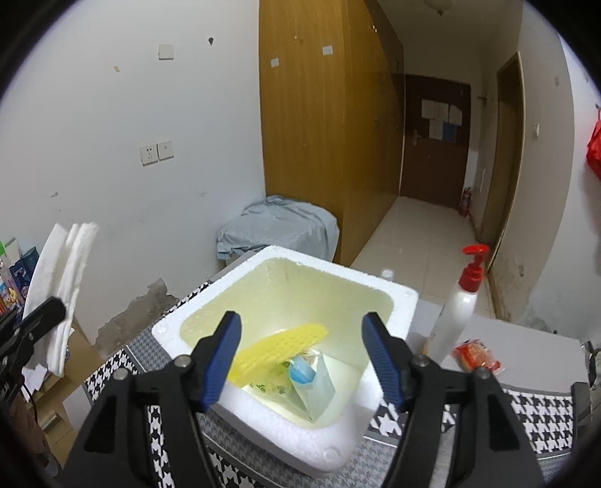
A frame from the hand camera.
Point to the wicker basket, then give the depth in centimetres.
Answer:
No wicker basket in this image.
